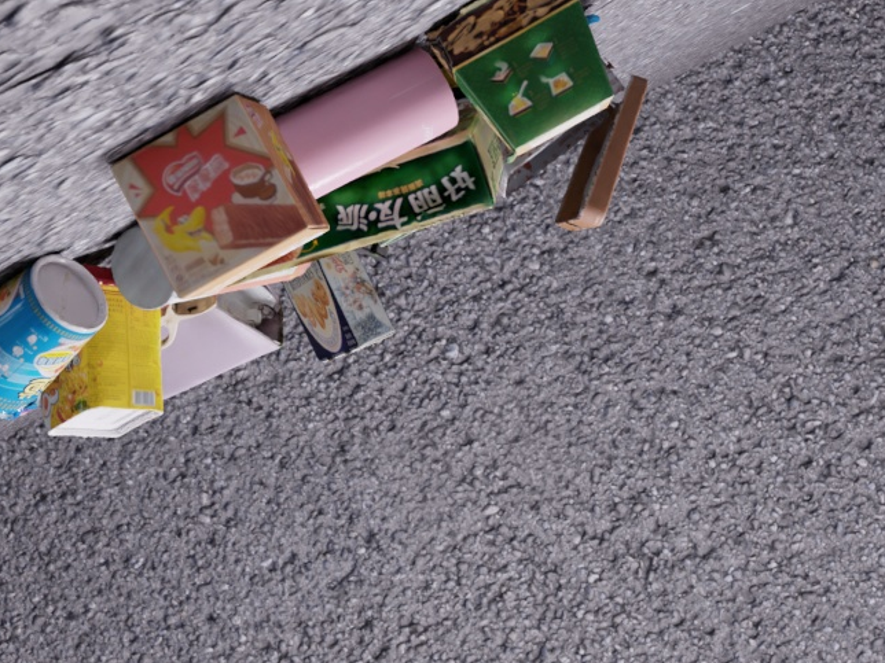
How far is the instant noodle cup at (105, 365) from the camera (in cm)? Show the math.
Edge pixels: (99, 281), (99, 438)
Real size parallel to the image plane ~ 13.5 cm
Apparent size = 438 - 281 = 157 px
Focal length ~ 1260 px
Depth = focal length * real size / apparent size = 1260 * 13.5 / 157 = 108.3 cm
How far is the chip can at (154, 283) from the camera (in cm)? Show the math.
Edge pixels: (111, 255), (292, 277)
Real size parallel to the image plane ~ 16.2 cm
Apparent size = sqrt((292 - 111)**2 + (277 - 255)**2) = 182 px
Depth = focal length * real size / apparent size = 1260 * 16.2 / 182 = 112.2 cm
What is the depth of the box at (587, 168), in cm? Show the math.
Edge pixels: (634, 75), (582, 230)
Real size parallel to the image plane ~ 14.7 cm
Apparent size = sqrt((634 - 582)**2 + (230 - 75)**2) = 163 px
Depth = focal length * real size / apparent size = 1260 * 14.7 / 163 = 113.6 cm
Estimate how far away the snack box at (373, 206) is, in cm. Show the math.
Edge pixels: (241, 281), (490, 125)
Real size parallel to the image plane ~ 23.2 cm
Apparent size = sqrt((490 - 241)**2 + (281 - 125)**2) = 294 px
Depth = focal length * real size / apparent size = 1260 * 23.2 / 294 = 99.4 cm
